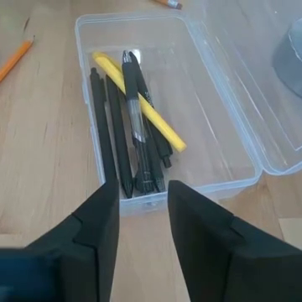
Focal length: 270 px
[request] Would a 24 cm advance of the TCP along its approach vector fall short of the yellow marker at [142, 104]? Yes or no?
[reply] No
